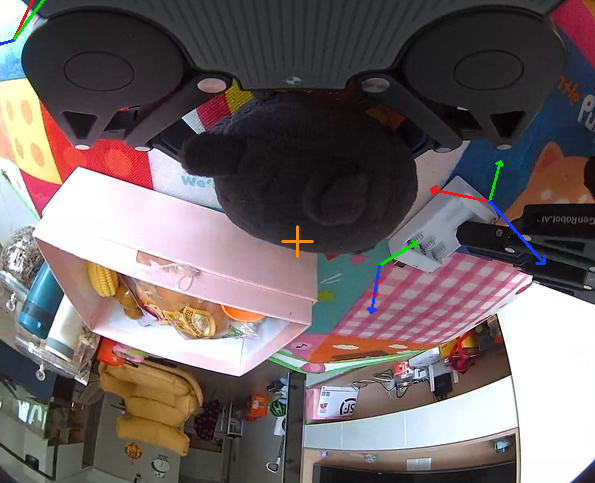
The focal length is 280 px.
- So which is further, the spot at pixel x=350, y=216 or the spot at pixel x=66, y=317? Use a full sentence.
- Between the spot at pixel x=66, y=317 and the spot at pixel x=350, y=216, the one that lies farther from the camera is the spot at pixel x=66, y=317.
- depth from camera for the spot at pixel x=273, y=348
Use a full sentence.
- From the viewpoint of this photo, the spot at pixel x=273, y=348 is 22.1 centimeters away.
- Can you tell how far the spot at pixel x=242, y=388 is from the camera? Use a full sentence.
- The estimated depth of the spot at pixel x=242, y=388 from the camera is 329.6 centimeters.
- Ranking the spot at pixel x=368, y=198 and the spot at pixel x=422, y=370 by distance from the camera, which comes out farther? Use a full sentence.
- Between the spot at pixel x=422, y=370 and the spot at pixel x=368, y=198, the one that lies farther from the camera is the spot at pixel x=422, y=370.
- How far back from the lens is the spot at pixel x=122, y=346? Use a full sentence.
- The spot at pixel x=122, y=346 is at a depth of 73.2 centimeters.
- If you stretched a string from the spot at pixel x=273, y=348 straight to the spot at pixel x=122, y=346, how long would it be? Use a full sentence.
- A straight line from the spot at pixel x=273, y=348 to the spot at pixel x=122, y=346 would be 80.0 centimeters long.
